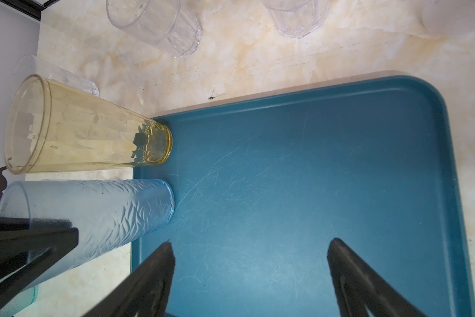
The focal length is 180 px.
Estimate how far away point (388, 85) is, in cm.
18.3
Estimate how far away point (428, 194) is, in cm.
16.6
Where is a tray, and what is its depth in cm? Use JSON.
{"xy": [336, 173], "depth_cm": 19.4}
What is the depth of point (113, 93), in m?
0.351
